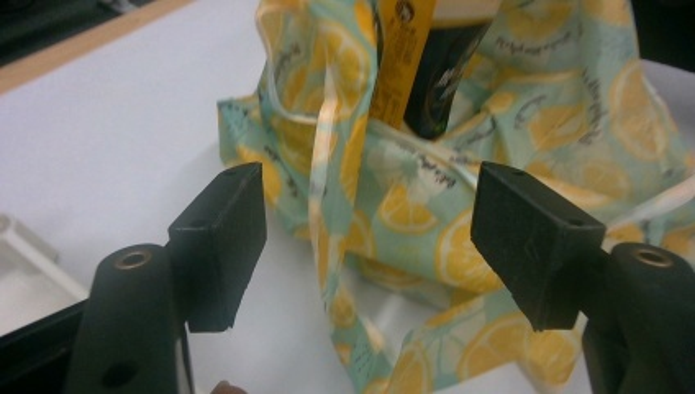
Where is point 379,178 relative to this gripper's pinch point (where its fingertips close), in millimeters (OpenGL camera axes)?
(11, 5, -68)

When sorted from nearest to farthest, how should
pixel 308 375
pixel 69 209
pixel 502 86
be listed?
pixel 308 375, pixel 69 209, pixel 502 86

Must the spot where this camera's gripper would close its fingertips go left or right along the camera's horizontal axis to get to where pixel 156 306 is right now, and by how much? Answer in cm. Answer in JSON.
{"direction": "left", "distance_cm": 3.6}

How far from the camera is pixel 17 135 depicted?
0.251m

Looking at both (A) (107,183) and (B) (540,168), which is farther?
(A) (107,183)

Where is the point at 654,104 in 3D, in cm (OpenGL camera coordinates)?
(15.7, 4.7, -18.0)

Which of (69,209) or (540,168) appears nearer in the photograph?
(540,168)

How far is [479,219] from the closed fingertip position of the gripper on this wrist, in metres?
0.035

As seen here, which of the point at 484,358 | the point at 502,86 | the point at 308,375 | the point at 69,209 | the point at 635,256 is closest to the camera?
the point at 635,256

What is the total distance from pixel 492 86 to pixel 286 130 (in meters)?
0.169

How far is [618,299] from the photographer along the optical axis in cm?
6.4

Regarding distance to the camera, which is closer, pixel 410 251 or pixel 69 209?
pixel 410 251

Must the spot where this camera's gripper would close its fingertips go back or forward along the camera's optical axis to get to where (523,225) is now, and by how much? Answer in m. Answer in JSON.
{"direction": "back", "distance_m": 0.024}

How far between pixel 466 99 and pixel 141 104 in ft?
0.836

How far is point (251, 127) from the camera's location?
19.5 centimetres

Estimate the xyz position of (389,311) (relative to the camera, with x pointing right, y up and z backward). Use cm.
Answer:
(2.3, -6.3, -19.6)

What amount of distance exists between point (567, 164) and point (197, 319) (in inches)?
7.46

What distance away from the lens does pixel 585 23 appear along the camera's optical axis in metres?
0.182

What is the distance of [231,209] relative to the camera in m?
0.081

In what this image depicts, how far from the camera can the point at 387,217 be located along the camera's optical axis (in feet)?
0.569

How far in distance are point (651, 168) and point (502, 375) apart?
12.6 centimetres

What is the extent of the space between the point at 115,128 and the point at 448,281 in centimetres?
25.5

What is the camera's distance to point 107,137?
256 mm

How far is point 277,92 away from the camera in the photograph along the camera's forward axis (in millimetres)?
176

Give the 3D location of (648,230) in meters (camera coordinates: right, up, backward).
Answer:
(0.137, -0.015, -0.160)

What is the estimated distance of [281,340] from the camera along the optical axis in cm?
18.3

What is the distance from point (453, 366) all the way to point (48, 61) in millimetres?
400
